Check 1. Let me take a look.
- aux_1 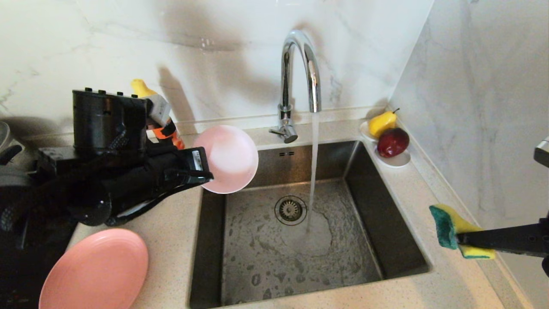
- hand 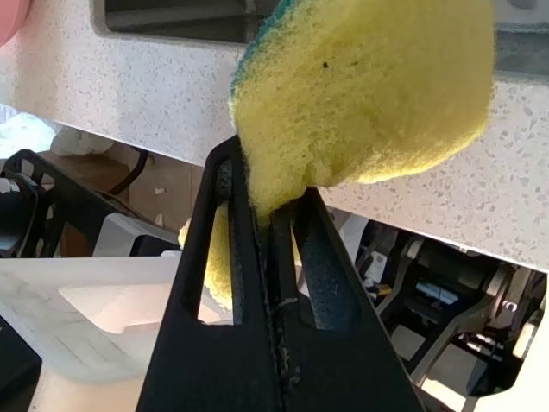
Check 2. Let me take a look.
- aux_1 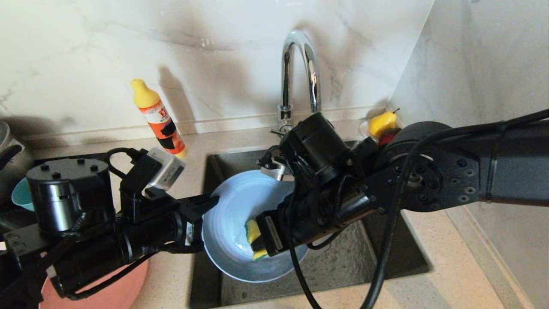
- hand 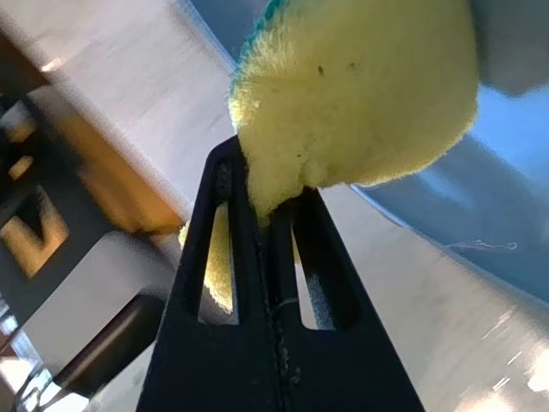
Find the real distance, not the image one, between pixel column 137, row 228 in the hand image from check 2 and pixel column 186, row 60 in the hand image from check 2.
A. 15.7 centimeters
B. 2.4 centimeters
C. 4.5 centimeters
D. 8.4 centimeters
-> A.
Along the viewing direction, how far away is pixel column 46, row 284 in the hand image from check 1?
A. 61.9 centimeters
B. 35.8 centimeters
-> B.
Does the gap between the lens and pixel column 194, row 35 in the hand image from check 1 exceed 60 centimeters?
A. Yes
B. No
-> B.
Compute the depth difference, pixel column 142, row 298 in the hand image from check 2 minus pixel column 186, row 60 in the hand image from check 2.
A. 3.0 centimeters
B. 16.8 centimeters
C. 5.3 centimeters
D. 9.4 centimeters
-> D.
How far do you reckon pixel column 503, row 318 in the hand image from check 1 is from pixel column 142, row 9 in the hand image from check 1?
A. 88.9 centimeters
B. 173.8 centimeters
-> A.
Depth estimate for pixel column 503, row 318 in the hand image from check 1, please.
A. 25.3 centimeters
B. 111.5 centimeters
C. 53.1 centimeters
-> B.
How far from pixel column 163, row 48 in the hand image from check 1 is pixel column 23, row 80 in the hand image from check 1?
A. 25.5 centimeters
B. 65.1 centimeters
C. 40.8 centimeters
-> A.
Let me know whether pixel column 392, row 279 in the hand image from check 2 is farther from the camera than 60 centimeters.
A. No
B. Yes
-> A.
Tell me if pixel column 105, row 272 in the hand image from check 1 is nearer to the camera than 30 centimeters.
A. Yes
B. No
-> B.
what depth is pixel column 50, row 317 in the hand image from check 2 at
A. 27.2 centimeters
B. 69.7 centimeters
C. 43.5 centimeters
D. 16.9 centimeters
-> C.
